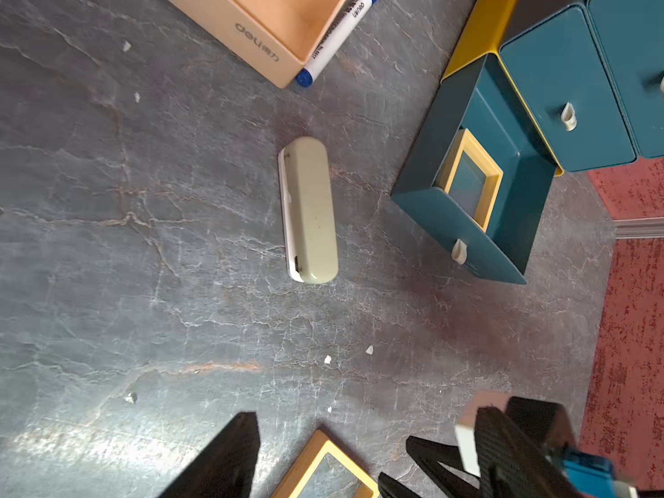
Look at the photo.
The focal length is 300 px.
Let me check the distance from point (x=455, y=265) to point (x=35, y=420). I need it in inches. Round it.
Answer:
~15 inches
Check which of point (x=20, y=146) and point (x=268, y=190) is farther from the camera.
Answer:
point (x=268, y=190)
I need to know which of point (x=35, y=420) and point (x=163, y=4) is farther from the camera.
Answer:
point (x=163, y=4)
Please determine how far apart point (x=163, y=4) and point (x=336, y=56) are. I need it in inches. Round it.
Answer:
~5 inches
distance from camera to point (x=18, y=388), in inches? Round it.
Answer:
~7 inches
What's the distance between point (x=268, y=190) and point (x=18, y=388), in inches? Round it.
Answer:
~7 inches
Which is the more faraway one, point (x=455, y=265) or point (x=336, y=56)?
Answer:
point (x=455, y=265)
